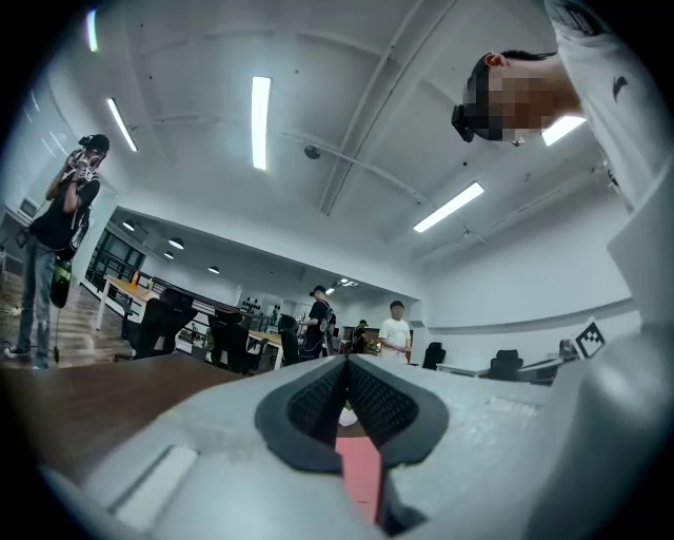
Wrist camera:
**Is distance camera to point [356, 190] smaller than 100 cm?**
nope

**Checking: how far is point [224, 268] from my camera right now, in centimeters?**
about 408.8 cm

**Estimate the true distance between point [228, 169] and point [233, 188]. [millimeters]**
about 427 mm

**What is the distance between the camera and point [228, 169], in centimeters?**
about 249.4 cm

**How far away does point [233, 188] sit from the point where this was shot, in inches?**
about 104.7 in

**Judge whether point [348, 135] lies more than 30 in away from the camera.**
yep

